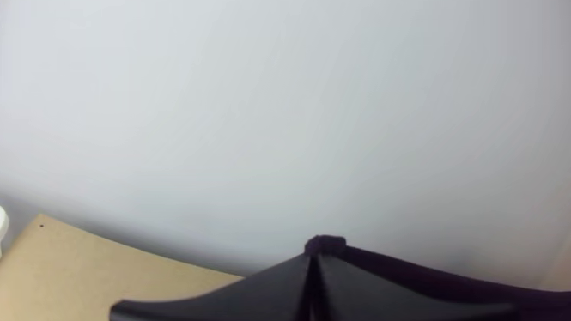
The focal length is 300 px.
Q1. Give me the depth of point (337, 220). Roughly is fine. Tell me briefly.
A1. 532mm from the camera.

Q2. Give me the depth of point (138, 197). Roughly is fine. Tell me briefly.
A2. 485mm from the camera.

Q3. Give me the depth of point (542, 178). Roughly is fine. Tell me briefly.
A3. 558mm from the camera.

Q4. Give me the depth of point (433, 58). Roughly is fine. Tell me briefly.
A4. 436mm from the camera.

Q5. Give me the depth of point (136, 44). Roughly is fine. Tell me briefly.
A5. 400mm from the camera.

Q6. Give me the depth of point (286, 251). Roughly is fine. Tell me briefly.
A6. 547mm from the camera.

